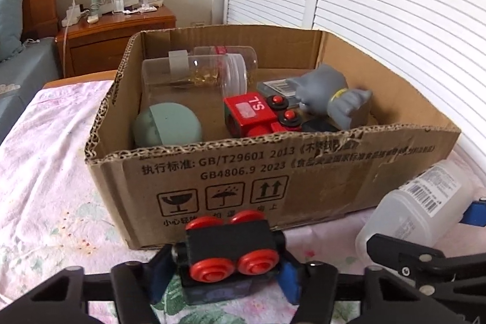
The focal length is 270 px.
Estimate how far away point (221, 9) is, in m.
1.224
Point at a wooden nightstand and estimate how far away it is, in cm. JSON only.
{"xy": [95, 48], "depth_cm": 84.1}
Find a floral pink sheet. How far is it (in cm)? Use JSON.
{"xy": [36, 218], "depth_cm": 17.2}
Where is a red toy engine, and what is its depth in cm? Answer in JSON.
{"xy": [249, 115], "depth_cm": 19.2}
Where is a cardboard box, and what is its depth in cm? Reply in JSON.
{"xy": [302, 178], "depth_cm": 14.2}
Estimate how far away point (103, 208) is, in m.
0.185
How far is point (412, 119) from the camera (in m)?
0.199
